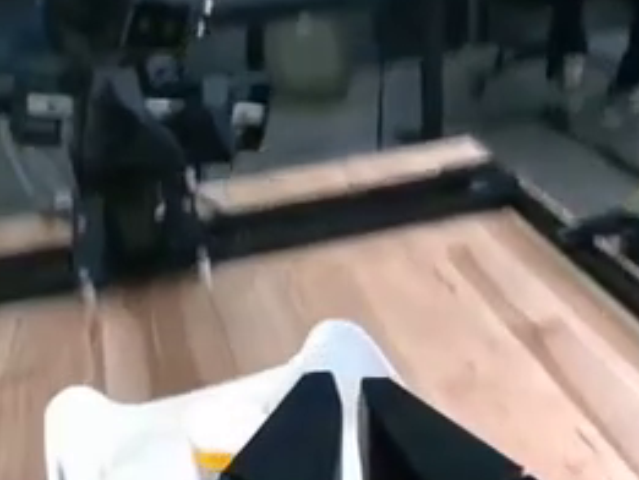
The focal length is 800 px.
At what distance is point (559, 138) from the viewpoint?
299.5cm

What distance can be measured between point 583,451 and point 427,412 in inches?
17.83

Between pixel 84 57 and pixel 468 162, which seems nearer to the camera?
pixel 84 57

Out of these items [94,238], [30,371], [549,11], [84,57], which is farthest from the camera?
[549,11]

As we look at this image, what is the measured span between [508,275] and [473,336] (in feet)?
0.322

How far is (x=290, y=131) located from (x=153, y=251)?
2220 mm

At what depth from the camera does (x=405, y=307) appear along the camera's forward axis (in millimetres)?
664

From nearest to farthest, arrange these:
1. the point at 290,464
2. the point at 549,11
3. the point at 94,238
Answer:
the point at 290,464 → the point at 94,238 → the point at 549,11

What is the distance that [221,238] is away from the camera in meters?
0.772

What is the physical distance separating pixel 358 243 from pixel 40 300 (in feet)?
0.990

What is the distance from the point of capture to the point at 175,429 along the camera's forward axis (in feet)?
1.632

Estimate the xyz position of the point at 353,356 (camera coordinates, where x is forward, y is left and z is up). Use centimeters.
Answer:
(50.0, -2.1, -7.4)

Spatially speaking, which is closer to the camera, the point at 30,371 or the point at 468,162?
the point at 30,371

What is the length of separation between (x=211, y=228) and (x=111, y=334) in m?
0.167

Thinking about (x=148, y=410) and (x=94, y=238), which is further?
(x=94, y=238)

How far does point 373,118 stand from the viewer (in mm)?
2961

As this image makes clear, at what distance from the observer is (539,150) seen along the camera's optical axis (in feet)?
9.501

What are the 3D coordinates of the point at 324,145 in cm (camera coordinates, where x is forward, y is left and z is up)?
(276.4, -1.3, 32.3)

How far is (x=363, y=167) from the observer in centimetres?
90.1

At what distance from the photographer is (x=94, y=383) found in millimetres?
601

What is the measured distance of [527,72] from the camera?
3.569 m

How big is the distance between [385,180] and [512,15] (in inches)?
99.04

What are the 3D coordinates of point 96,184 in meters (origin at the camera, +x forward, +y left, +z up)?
(0.693, 0.197, 0.048)
